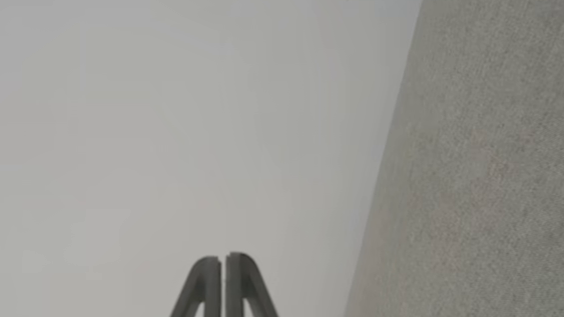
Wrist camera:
<question>the depth at the surface at [470, 137] (cm)? Roughly is fine.</question>
<answer>28 cm</answer>
<question>How far does the surface at [517, 76] lie from the point of view of this shot (cm)? Roughly is fine.</question>
<answer>24 cm</answer>
<question>Report the depth value at the surface at [503, 302]. Use cm. Roughly is fine.</question>
<answer>24 cm</answer>
<question>Check whether the distance from the camera to the surface at [510, 134] is below 60 cm. Write 1 for yes and 0 for no.</question>
<answer>1</answer>
<question>Relative to the camera, is the surface at [496, 97] farther off than the surface at [559, 14]? Write 1 for yes and 0 for no.</question>
<answer>1</answer>
